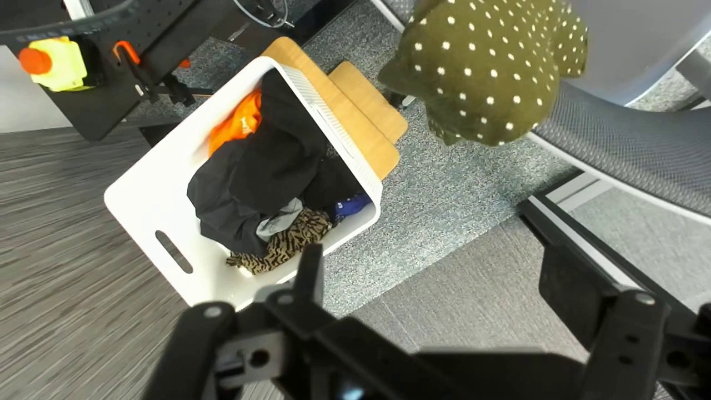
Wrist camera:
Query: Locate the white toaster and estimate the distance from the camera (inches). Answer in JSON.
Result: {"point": null, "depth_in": null}
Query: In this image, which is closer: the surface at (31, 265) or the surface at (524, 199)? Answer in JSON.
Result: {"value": "surface at (31, 265)"}
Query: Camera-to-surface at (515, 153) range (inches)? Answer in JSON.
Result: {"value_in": 54.9}
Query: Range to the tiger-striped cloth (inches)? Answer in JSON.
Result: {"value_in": 29.3}
